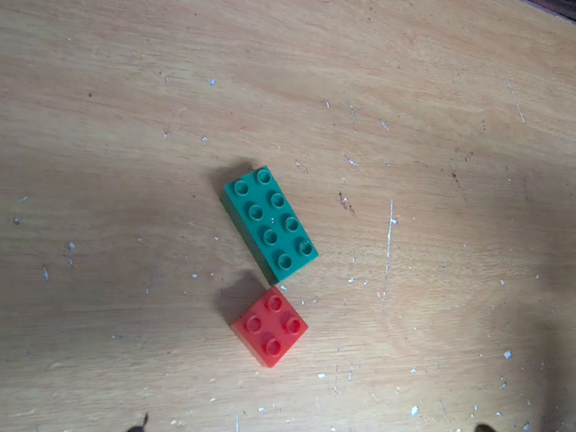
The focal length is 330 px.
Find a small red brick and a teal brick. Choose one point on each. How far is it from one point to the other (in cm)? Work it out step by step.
Small red brick: at (268, 326), depth ≈ 19.0 cm
Teal brick: at (272, 223), depth ≈ 20.4 cm
Offset across the image ≈ 5.7 cm
Depth offset = 20.4 − 19.0 = 1.4 cm
Straight-line distance = √(offset across the image² + depth offset²) = √(5.7² + 1.4²) = 5.9 cm
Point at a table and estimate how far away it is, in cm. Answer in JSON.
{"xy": [26, 162], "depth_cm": 17.8}
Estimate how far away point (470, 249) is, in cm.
28.6
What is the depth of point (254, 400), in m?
0.195
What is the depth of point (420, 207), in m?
0.275
